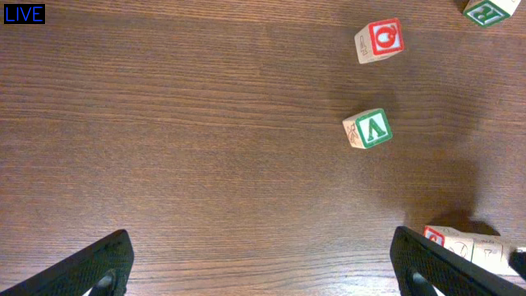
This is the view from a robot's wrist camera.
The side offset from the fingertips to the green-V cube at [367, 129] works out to 0.10 m right.
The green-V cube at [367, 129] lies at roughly 0.25 m from the camera.
